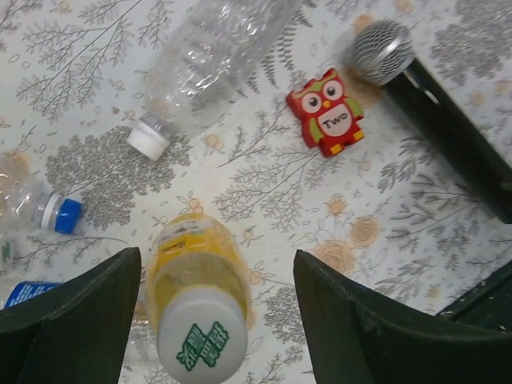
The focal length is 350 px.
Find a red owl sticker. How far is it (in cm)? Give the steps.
Location: (329, 115)
Edge pixels: (307, 83), (346, 146)
Size in pixels = sqrt((346 - 307)^2 + (146 - 83)^2) = 74 px
True size ≈ 6.6 cm
Distance from the camera = focal length * true size / size in pixels = 350 * 6.6 / 74 = 31.2 cm
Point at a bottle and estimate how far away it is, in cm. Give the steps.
Location: (212, 53)
Edge pixels: (170, 40), (238, 88)
Size in pixels = sqrt((238 - 170)^2 + (88 - 40)^2) = 83 px
True size ≈ 7.4 cm
Distance from the camera = focal length * true size / size in pixels = 350 * 7.4 / 83 = 31.2 cm
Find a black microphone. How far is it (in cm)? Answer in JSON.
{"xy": [384, 60], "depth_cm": 28.7}
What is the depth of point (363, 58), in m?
0.297
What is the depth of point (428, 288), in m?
0.349
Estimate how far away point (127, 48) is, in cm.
31.3
